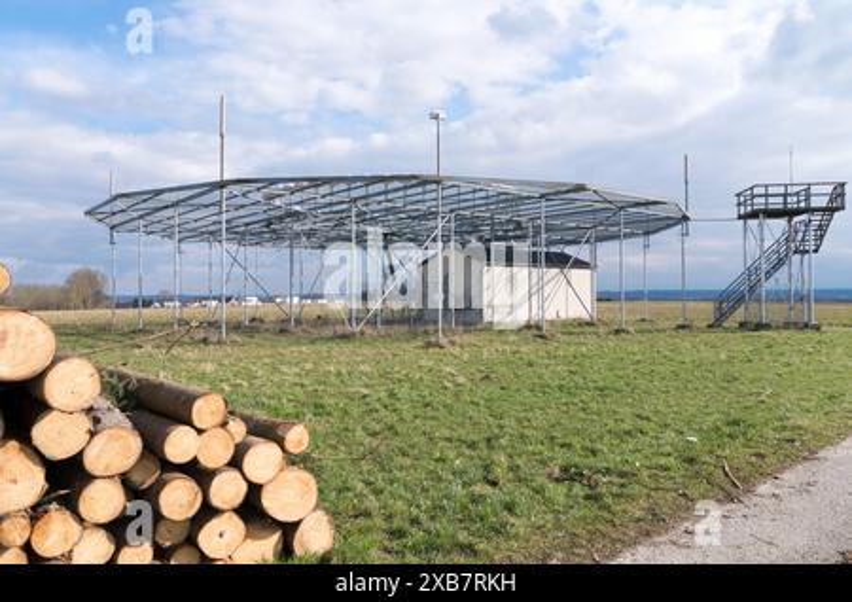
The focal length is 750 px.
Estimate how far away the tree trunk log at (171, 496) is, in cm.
432.4
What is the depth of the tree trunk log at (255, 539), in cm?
460.9
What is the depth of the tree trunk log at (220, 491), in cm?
447.3
